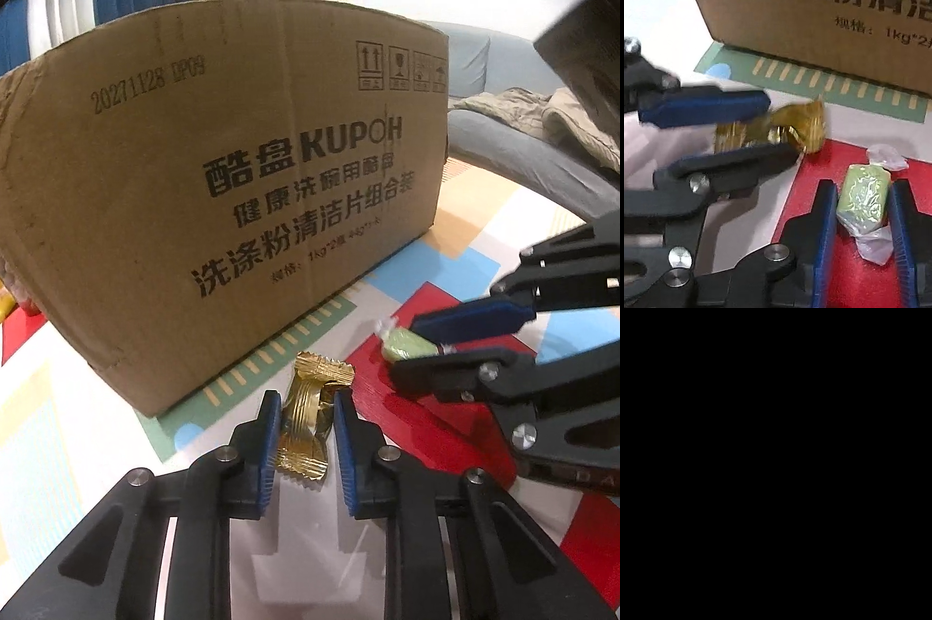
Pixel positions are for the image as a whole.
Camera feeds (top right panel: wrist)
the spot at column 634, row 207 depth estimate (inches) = 3.9
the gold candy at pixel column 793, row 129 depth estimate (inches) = 5.6
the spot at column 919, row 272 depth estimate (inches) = 2.8
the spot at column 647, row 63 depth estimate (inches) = 5.3
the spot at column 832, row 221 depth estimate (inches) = 4.1
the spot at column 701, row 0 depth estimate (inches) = 5.9
